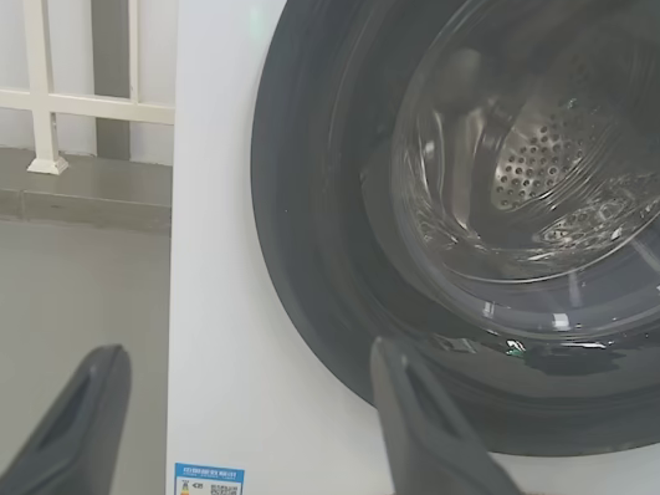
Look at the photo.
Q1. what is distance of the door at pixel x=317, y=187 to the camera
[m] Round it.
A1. 0.41m

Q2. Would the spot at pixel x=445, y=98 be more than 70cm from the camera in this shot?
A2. no

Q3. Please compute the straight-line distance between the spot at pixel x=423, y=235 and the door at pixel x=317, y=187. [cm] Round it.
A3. 11cm

